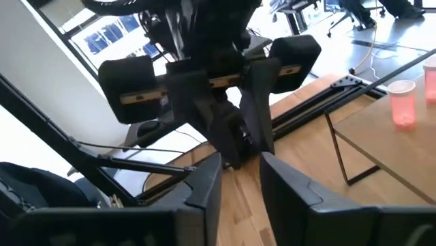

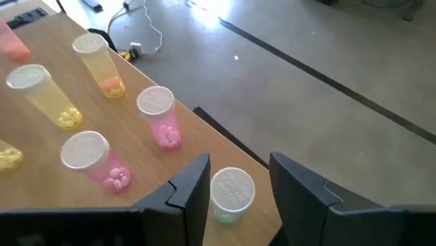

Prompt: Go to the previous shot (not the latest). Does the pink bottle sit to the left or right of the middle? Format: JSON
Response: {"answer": "right"}

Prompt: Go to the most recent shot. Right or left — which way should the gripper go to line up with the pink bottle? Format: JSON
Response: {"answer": "left"}

